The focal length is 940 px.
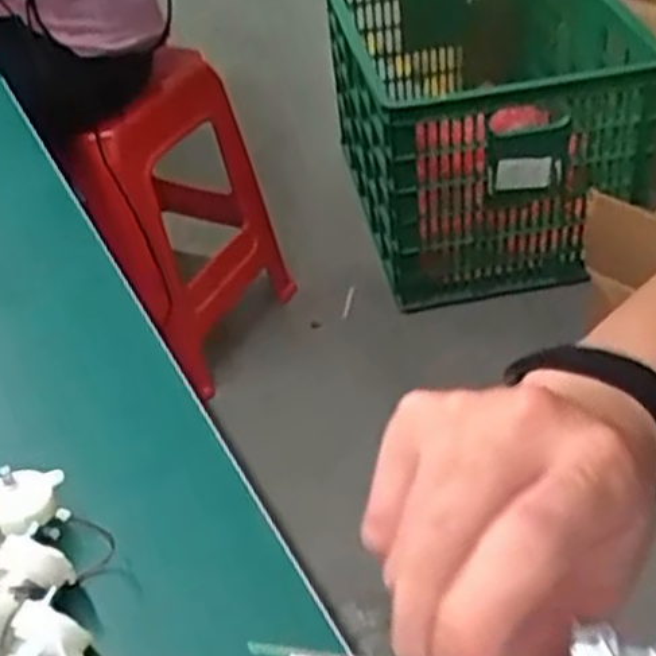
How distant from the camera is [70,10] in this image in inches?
46.33

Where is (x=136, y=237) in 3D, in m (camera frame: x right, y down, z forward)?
(-0.290, -0.137, 1.435)

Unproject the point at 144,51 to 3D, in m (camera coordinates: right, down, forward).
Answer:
(-0.248, -0.375, 1.282)

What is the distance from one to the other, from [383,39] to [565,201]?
2.148ft

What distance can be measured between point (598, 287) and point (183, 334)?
656 millimetres

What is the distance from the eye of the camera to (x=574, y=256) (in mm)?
1651

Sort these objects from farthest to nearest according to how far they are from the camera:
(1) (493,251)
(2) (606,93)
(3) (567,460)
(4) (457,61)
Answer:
1. (4) (457,61)
2. (1) (493,251)
3. (2) (606,93)
4. (3) (567,460)

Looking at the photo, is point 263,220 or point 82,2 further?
point 263,220

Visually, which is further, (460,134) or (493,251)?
(493,251)

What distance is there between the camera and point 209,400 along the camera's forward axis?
1.518 metres

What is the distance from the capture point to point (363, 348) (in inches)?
65.64

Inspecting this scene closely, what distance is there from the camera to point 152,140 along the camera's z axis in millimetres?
1378

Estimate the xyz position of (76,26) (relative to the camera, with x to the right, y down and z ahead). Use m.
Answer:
(-0.317, -0.381, 1.193)

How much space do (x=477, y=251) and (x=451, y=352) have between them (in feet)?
0.651

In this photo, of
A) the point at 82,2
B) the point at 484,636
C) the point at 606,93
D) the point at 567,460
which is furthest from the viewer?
the point at 606,93

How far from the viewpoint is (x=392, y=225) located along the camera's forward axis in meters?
1.574

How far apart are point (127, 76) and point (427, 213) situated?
52.9 centimetres

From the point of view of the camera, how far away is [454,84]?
209.5 cm

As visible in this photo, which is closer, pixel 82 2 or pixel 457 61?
pixel 82 2

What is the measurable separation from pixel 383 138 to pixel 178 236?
466 mm

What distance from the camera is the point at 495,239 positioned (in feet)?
5.251

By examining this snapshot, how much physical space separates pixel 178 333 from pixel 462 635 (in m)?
1.344

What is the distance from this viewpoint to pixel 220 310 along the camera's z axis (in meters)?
1.576
